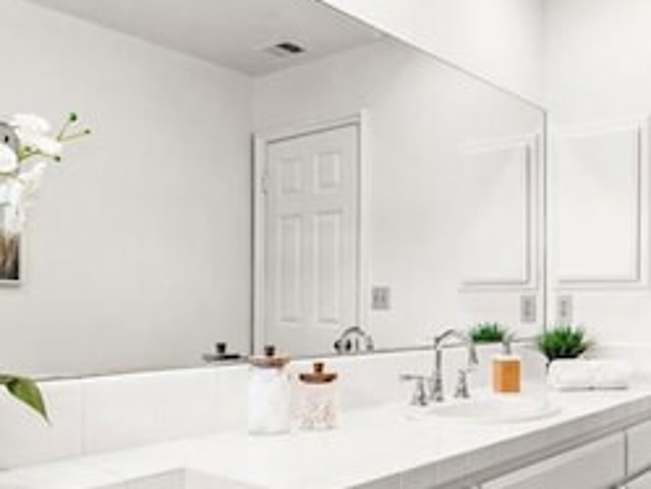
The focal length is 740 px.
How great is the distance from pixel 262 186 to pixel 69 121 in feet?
1.52

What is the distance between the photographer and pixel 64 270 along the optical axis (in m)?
1.51

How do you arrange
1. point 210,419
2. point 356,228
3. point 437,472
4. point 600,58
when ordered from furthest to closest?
point 600,58 → point 356,228 → point 210,419 → point 437,472

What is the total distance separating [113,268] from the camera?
1.58 meters

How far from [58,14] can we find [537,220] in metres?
1.82

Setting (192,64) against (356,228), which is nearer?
(192,64)

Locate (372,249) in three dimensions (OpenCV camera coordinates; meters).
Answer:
(0.15, 0.02, 2.14)

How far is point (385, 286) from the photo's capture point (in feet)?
7.15

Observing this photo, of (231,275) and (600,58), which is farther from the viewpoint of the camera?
(600,58)

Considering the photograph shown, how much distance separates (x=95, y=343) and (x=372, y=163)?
96 centimetres

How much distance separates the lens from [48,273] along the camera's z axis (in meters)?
1.49

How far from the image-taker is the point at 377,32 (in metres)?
2.17

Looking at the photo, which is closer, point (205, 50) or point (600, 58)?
point (205, 50)

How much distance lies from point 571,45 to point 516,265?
0.89m

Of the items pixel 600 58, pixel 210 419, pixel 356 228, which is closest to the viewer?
pixel 210 419

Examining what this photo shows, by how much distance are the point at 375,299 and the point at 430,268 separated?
1.00ft

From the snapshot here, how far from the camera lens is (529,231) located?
109 inches

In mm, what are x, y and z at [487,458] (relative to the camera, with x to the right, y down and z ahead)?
(336, 442, 1447)

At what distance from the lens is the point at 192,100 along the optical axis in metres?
1.74

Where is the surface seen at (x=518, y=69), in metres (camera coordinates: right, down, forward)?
(0.74, -0.65, 2.78)

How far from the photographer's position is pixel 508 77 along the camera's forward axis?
2725 millimetres

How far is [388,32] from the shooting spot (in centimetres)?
221

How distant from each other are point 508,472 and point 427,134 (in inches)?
47.6
